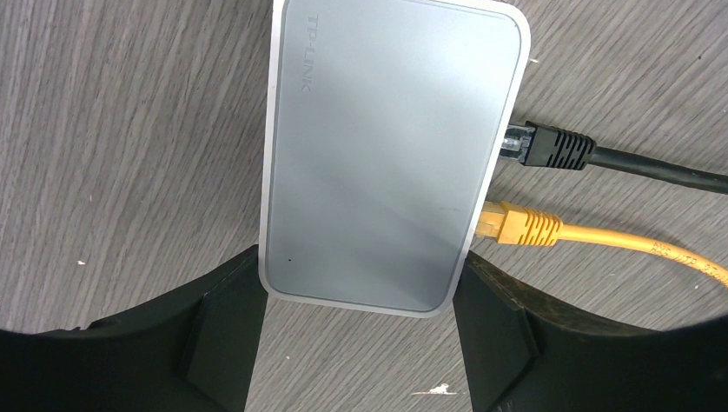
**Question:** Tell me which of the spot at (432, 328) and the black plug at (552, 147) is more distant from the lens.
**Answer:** the spot at (432, 328)

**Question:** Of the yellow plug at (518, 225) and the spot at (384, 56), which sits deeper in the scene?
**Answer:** the yellow plug at (518, 225)

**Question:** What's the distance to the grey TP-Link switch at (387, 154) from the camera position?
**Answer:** 115 mm

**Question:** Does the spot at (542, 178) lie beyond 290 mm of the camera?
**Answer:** no

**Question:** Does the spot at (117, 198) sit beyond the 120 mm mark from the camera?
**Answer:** yes

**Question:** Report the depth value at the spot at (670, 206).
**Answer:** 151 mm

